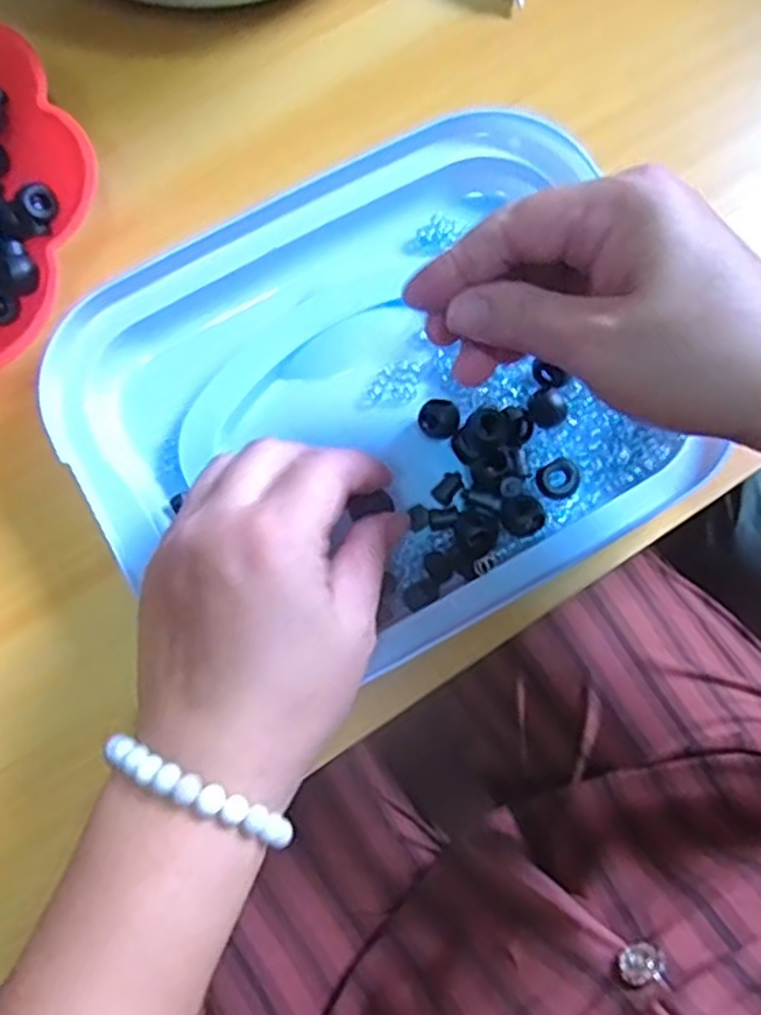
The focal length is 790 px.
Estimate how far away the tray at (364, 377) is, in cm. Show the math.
Endpoints: (48, 439), (597, 166)
Real size ≈ 26.8 cm
Size in the image = √((597 − 48)² + (439 − 166)²) = 613 px
Distance = focal length × real size / size in the image = 790 × 26.8 / 613 = 34.5 cm
